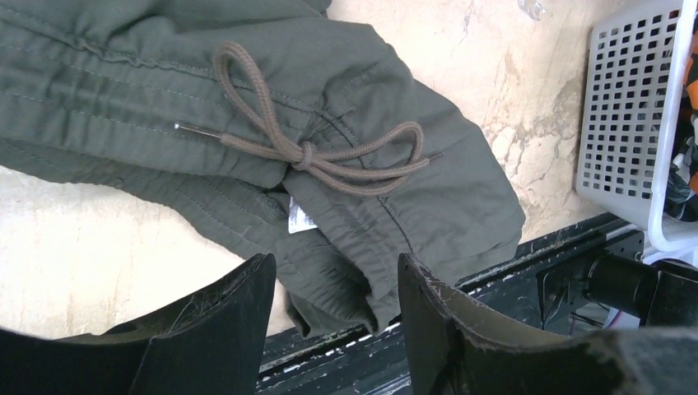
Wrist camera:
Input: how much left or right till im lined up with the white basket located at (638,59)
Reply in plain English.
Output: Probably 27.4 cm to the right.
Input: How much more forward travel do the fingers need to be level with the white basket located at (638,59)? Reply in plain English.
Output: Approximately 23.7 cm.
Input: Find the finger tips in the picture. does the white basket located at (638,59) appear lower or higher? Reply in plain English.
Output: In the picture, the white basket located at (638,59) appears higher than the finger tips.
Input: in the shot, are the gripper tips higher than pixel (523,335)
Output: Yes.
